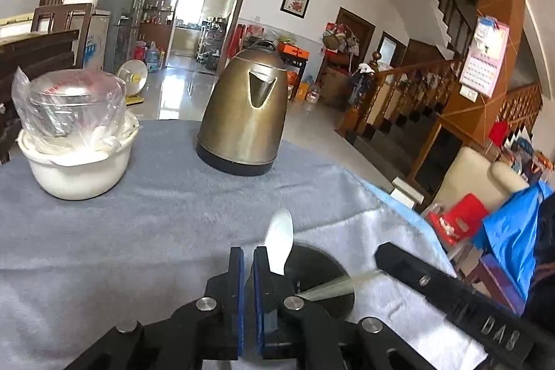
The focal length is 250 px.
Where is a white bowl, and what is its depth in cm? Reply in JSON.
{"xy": [80, 170], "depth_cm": 25.6}
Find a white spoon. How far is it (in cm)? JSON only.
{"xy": [279, 236], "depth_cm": 18.3}
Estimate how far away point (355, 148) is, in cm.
287.1
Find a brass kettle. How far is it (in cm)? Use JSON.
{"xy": [245, 111], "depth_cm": 39.9}
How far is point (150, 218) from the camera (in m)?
0.315
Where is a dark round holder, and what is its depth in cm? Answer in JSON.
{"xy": [314, 262], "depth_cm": 19.4}
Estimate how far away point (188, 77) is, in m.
3.661
